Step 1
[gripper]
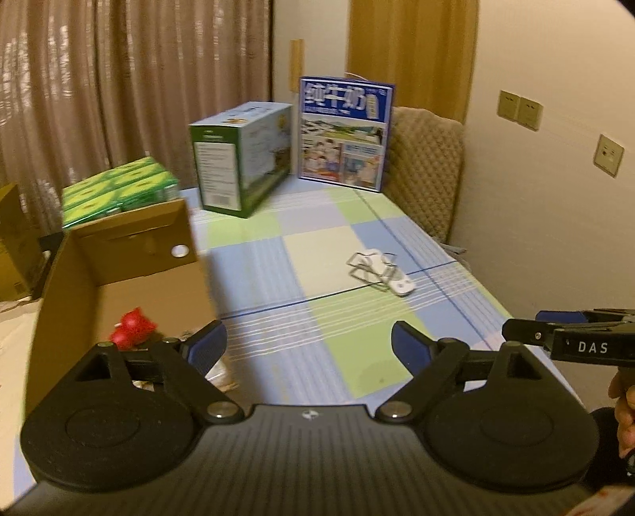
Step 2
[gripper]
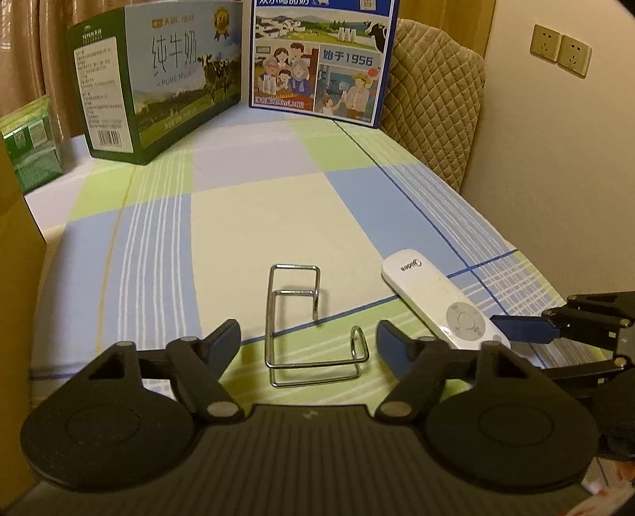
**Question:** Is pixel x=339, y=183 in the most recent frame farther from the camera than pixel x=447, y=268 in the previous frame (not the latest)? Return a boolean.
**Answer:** False

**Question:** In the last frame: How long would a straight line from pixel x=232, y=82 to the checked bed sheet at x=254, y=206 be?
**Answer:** 321 mm

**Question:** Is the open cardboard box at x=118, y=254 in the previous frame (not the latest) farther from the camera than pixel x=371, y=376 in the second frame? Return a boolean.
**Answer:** True

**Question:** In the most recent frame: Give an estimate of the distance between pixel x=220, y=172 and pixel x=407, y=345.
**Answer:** 271 mm

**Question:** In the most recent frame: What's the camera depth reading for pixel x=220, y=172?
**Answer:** 307 mm

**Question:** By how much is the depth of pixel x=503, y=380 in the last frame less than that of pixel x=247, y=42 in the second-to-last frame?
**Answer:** 1142 mm

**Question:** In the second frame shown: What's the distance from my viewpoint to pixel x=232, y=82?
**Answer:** 444 mm

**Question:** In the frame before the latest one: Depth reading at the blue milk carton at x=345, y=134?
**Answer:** 678 mm

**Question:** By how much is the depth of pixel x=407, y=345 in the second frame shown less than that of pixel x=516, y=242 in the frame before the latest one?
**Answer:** 722 mm

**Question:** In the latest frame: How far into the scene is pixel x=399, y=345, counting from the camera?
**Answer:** 114 mm

